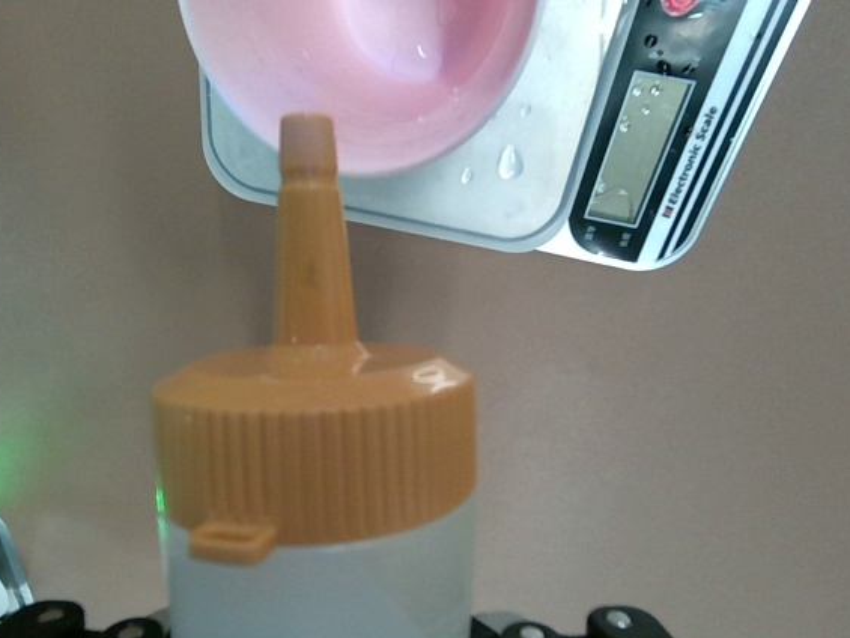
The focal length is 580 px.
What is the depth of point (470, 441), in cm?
32.3
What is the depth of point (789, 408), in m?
0.285
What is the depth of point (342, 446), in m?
0.074
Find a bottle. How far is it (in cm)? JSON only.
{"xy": [318, 452], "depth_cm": 7.3}
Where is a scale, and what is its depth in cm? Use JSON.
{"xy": [602, 158], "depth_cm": 21.8}
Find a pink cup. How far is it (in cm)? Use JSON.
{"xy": [408, 74], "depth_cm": 19.4}
